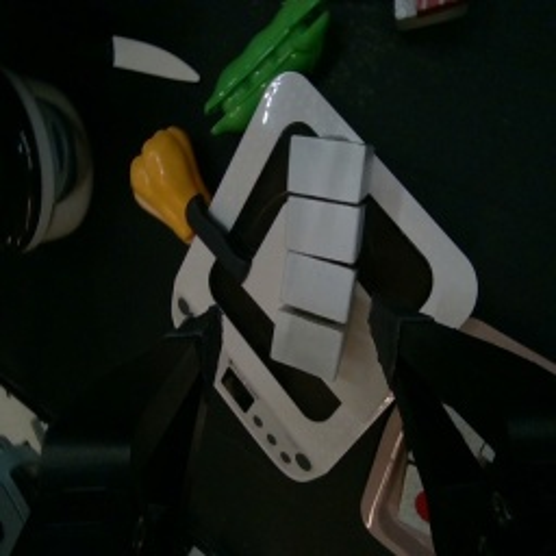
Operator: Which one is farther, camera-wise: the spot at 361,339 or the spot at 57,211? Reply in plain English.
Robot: The spot at 57,211 is the more distant one.
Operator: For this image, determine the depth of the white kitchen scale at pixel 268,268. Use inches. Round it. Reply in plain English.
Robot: It's roughly 9 inches from the lens.
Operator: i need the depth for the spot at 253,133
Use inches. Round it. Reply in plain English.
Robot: It's 9 inches away.
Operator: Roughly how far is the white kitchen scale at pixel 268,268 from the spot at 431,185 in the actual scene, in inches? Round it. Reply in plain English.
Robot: Estimated: 4 inches.
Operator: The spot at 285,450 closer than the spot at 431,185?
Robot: No.
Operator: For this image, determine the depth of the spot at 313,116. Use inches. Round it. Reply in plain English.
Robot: Roughly 8 inches from the viewpoint.
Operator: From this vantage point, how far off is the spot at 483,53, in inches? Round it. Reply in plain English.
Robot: Close to 8 inches.
